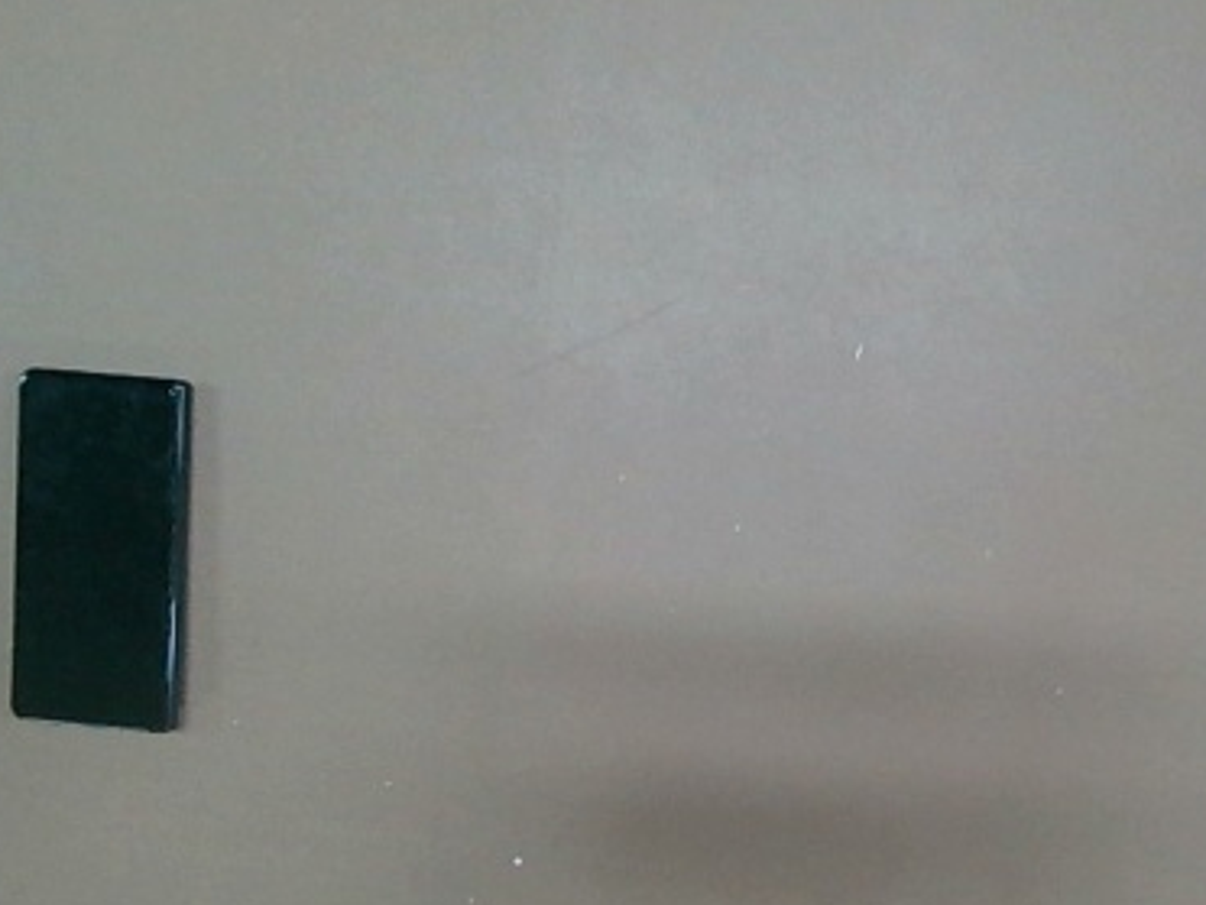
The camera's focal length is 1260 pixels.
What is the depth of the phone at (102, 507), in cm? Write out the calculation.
True span ≈ 15.6 cm
Edge pixels: (96, 726), (106, 376)
Span in pixels = sqrt((106 - 96)^2 + (726 - 376)^2) = 350 px
Depth = focal length * true span / span in pixels = 1260 * 15.6 / 350 = 56.2 cm
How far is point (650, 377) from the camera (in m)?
0.549
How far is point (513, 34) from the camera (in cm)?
53.0
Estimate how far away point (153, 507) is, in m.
0.547
